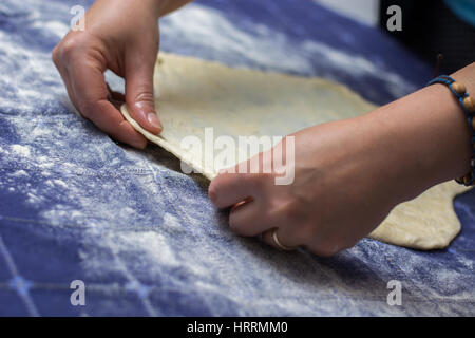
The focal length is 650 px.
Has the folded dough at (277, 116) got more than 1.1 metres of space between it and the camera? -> No
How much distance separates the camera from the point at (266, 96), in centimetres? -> That's 56.7 centimetres.
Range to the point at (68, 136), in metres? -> Close to 0.422 metres.
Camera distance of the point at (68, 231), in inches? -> 13.5 inches.
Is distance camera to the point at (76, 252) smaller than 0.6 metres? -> Yes
